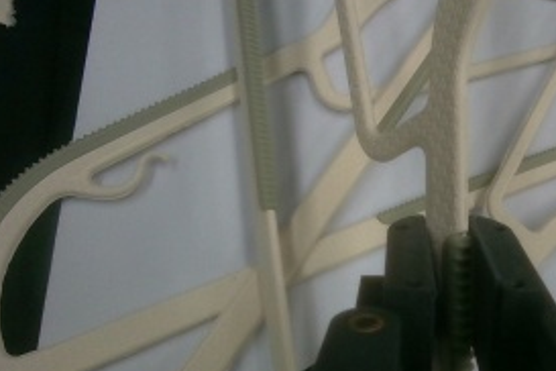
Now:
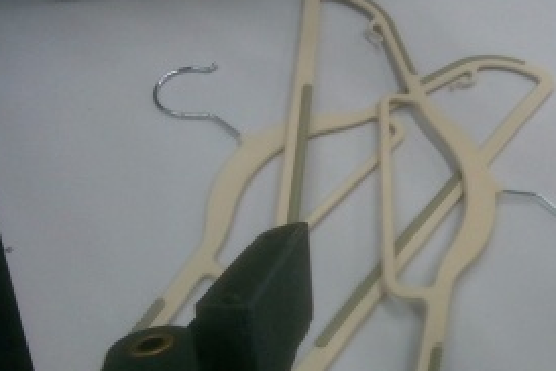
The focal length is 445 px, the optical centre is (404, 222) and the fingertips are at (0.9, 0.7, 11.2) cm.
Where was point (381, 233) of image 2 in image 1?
[514, 141]
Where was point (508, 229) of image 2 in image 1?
out of view
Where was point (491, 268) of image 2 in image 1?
out of view
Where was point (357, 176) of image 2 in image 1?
[524, 59]
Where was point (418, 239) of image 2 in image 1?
[549, 170]
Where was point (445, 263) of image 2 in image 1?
out of view
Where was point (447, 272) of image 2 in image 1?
out of view
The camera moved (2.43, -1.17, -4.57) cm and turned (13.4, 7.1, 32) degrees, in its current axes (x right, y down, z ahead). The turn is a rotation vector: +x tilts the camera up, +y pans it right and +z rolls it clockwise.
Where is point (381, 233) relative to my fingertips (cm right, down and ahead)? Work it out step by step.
Same point in image 1: (514, 141)
Lens distortion: small
Without the rotation = (514, 141) rotated by (-13.4, -7.1, -32) degrees = (428, 212)
Parallax in x = 428 − 381 = 47 px
Pixels from centre = 428 − 404 = 24 px
Depth = (focal length × move right − pixels from centre × move ahead) ÷ parallax = (445 × 2.43 − 24 × (-4.57)) ÷ 47 = (1081.35 − (-109.68)) ÷ 47 = 1191.03 ÷ 47 = 25.3 cm
Right of the camera = (x − centre x) × depth ÷ focal length = (381 − 404) × 25.3 ÷ 445 = -1.3 cm
Down from the camera = (y − centre y) × depth ÷ focal length = (233 − 222) × 25.3 ÷ 445 = 0.6 cm
Offset = (right, down, depth) − fingertips = (-1.3, 0.6, 25.3) − (0.9, 0.7, 11.2) = (-2.2, -0.1, 14.1) cm
Between the fingers? no
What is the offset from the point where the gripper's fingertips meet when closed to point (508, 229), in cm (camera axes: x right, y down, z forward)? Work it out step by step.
Same point in image 1: out of view, so can't triangulate
Depth by eye ≈ 27.2 cm
Right of the camera = (x − centre x) × depth ÷ focal length = (508 − 404) × 27.2 ÷ 445 = 6.4 cm
Down from the camera = (y − centre y) × depth ÷ focal length = (229 − 222) × 27.2 ÷ 445 = 0.4 cm
Offset = (right, down, depth) − fingertips = (6.4, 0.4, 27.2) − (0.9, 0.7, 11.2) = (5.5, -0.3, 16.0) cm
Between the fingers? no
